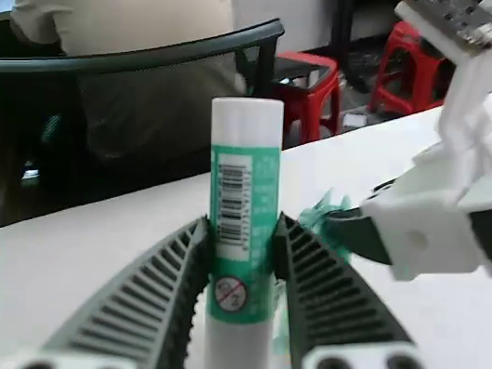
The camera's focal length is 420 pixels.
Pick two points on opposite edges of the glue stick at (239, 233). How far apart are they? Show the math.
True span ≈ 1.8 cm
Edges: (215, 233), (272, 234)
Apparent span = √((272 − 215)² + (234 − 233)²) = 57 px
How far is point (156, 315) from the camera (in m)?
0.088
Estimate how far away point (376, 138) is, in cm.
62.9
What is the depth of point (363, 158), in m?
0.599
